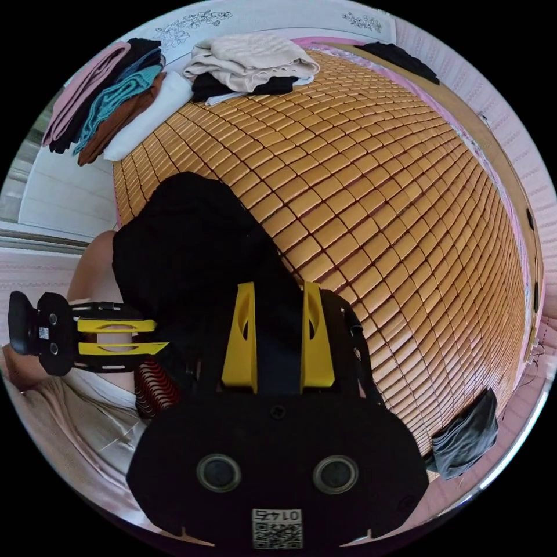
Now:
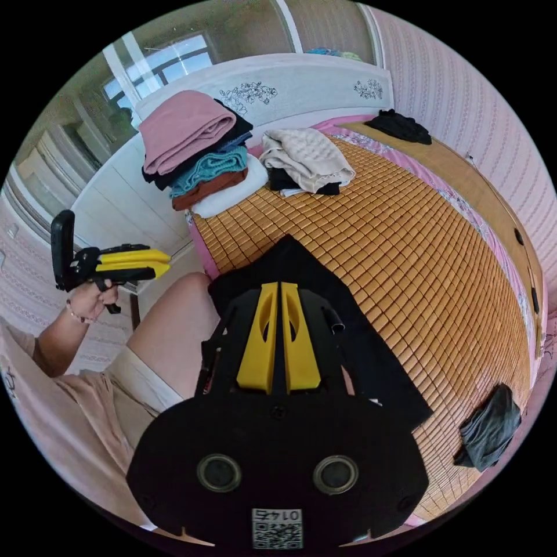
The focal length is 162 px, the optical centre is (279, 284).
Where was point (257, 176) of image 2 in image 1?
[176, 91]
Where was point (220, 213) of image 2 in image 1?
[134, 149]
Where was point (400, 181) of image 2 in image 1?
[394, 94]
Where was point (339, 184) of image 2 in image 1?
[294, 81]
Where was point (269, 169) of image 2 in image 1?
[191, 78]
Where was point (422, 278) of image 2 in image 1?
[427, 228]
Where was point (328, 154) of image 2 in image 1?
[279, 48]
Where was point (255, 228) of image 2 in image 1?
[162, 156]
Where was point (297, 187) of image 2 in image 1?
[228, 91]
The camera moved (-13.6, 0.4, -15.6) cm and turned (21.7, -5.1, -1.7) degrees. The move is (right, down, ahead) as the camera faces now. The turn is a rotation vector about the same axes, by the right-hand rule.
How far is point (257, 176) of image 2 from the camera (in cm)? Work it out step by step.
In image 1: (176, 91)
Lens distortion: too large to triangulate
Depth by eye ≈ 48.6 cm
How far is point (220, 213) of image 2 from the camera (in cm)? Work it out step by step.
In image 1: (134, 149)
Lens distortion: too large to triangulate
Depth by eye ≈ 54.2 cm
